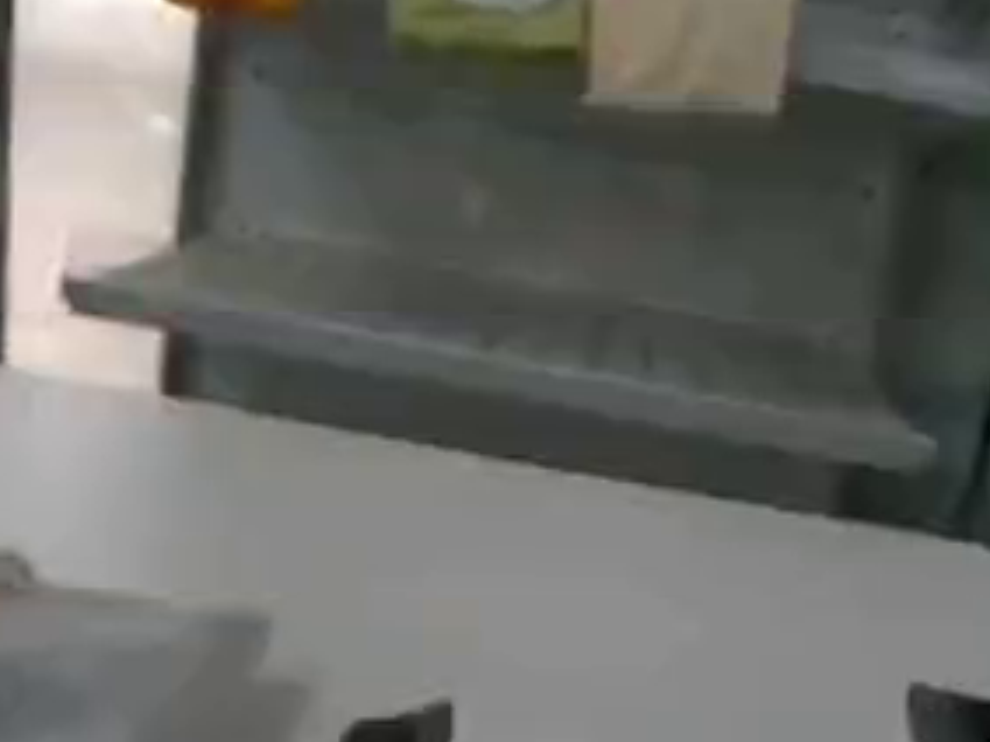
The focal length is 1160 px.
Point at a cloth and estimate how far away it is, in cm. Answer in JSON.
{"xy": [690, 5], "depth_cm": 108.0}
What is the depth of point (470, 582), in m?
0.496
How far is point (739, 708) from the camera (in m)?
0.433
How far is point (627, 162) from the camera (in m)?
1.480
